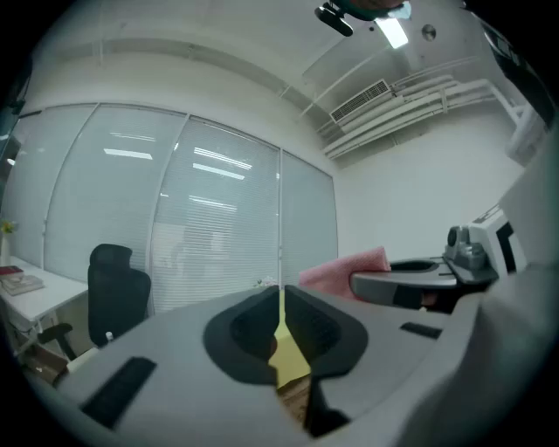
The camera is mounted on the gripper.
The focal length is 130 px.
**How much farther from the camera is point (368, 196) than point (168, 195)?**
0.88 meters

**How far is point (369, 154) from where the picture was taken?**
1.73 meters

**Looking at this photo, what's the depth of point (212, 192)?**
1.00 meters

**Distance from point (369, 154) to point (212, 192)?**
2.25 meters

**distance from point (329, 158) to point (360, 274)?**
2.38 meters

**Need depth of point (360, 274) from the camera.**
0.11 meters

